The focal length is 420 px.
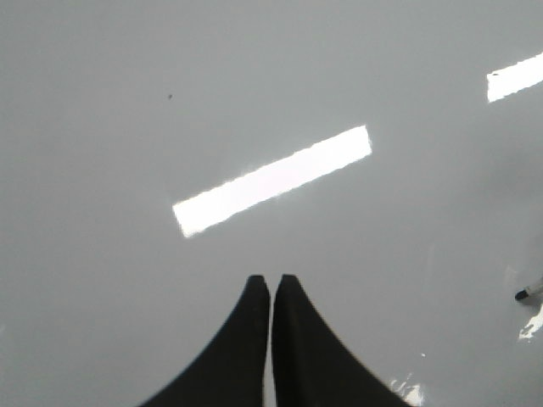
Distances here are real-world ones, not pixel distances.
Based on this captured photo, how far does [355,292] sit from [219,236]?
93 millimetres

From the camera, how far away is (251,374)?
0.226 ft

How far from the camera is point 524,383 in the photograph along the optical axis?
252 mm

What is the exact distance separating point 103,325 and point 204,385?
0.20m

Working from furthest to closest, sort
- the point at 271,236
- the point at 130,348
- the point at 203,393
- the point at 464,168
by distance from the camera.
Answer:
the point at 464,168 → the point at 271,236 → the point at 130,348 → the point at 203,393

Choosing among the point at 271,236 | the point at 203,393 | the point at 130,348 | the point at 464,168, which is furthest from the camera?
the point at 464,168

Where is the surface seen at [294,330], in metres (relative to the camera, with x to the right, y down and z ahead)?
(0.005, 0.029, 0.084)

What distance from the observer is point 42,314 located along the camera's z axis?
23.8cm

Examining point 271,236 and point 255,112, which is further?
point 255,112

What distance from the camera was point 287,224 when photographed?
0.28 m

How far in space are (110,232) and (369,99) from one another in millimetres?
215

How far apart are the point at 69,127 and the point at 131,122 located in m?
0.04

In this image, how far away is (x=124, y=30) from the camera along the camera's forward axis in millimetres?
349

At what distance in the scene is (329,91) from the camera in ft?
1.09

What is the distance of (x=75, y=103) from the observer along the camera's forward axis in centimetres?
31.2

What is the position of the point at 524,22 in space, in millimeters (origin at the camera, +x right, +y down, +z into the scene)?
(232, -151, 387)

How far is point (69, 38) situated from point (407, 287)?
0.32m

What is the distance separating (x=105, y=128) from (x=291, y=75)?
14.8 centimetres

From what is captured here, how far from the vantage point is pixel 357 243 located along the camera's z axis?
27.6 cm

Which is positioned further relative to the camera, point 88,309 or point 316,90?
point 316,90

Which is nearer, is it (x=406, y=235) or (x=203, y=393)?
(x=203, y=393)

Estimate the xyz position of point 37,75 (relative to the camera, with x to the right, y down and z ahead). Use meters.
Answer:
(-0.178, -0.085, 0.321)

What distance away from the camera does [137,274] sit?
25.4 cm
